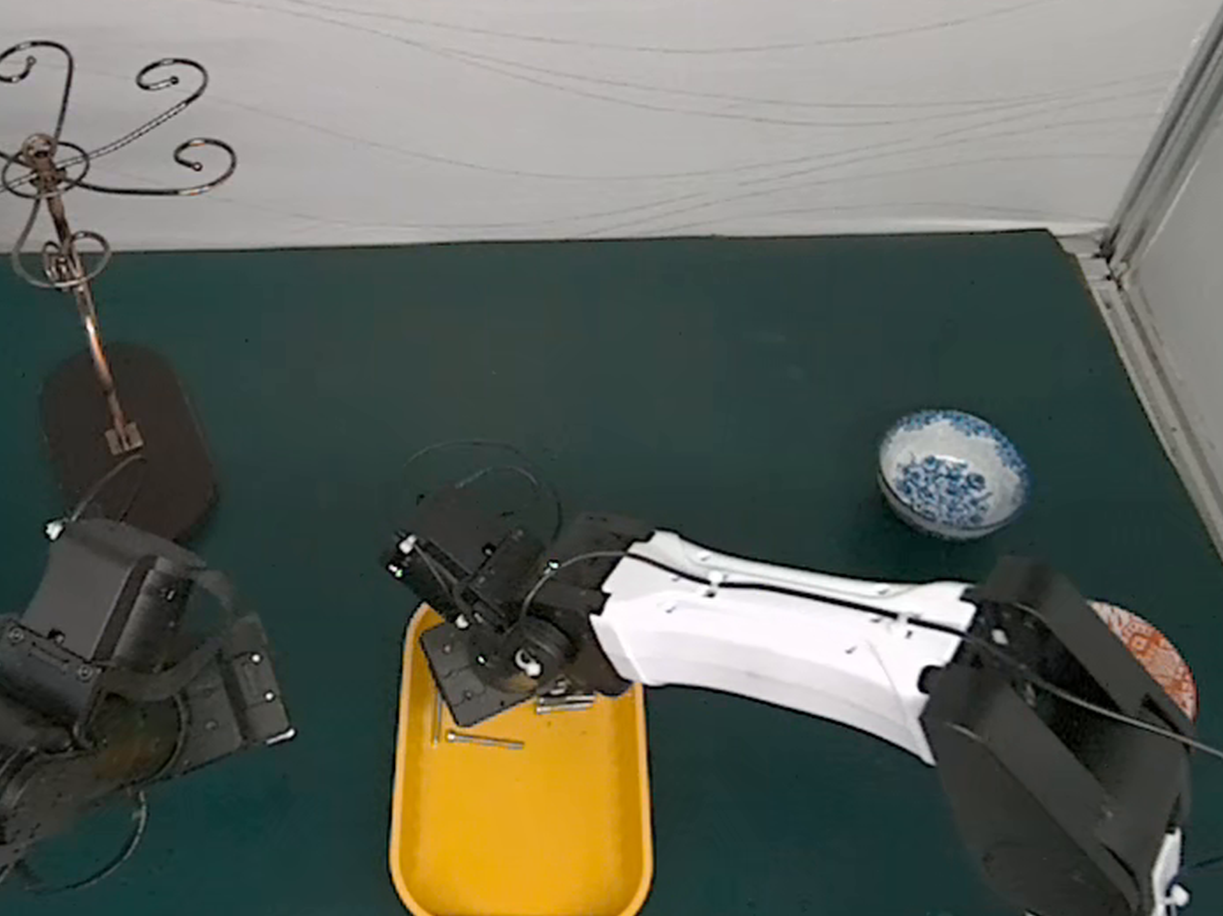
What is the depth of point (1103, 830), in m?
0.501
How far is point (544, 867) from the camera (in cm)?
86.1
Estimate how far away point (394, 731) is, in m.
0.860
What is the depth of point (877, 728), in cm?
53.9
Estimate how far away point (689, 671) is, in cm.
58.9
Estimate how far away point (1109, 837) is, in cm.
49.9
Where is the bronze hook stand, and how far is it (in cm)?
(129, 443), 107.2 cm
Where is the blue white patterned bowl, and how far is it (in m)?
(955, 475), 1.059 m
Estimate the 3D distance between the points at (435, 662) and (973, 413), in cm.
51.0
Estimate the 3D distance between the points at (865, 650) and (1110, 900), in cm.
12.5
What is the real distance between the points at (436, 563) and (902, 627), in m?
0.270
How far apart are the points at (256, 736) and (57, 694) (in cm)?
15.2
